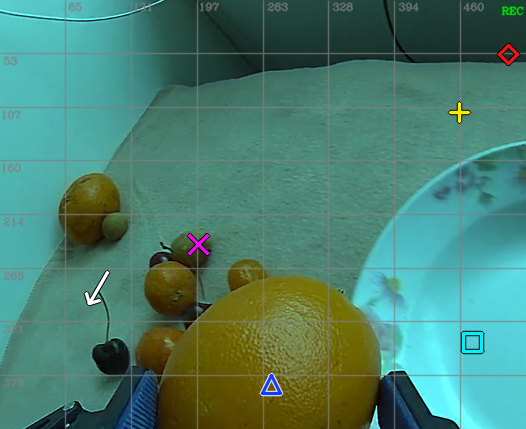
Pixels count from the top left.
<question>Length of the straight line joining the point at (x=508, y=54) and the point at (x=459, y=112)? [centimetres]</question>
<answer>Straight line: 19.9 centimeters.</answer>
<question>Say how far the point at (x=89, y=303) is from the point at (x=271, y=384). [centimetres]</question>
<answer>Roughly 31.2 centimeters.</answer>
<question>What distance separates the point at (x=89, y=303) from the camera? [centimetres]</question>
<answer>Roughly 35.9 centimeters.</answer>
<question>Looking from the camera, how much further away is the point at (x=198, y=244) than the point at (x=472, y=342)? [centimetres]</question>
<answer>About 12.8 centimeters further away.</answer>
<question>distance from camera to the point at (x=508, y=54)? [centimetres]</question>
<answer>Approximately 36.1 centimeters.</answer>
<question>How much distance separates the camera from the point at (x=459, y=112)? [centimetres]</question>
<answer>It's about 24.8 centimeters away.</answer>
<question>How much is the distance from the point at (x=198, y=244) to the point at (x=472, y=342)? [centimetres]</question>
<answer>Close to 19.3 centimeters.</answer>
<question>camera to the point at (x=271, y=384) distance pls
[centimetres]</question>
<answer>That's 9.5 centimeters.</answer>
